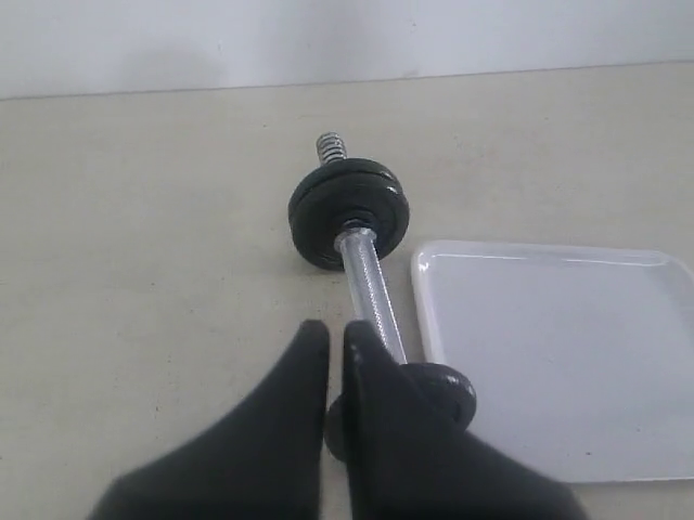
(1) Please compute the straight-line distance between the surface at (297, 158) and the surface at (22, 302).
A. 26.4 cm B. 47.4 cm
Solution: A
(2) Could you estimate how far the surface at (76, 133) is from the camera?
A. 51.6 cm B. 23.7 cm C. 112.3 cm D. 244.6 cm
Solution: A
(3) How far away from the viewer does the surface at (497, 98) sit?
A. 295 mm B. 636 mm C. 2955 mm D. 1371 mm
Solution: B
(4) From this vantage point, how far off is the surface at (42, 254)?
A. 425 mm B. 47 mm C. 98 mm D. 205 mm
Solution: A
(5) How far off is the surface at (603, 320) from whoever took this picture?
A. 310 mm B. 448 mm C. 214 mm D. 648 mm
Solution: B
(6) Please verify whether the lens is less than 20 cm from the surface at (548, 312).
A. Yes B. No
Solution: B
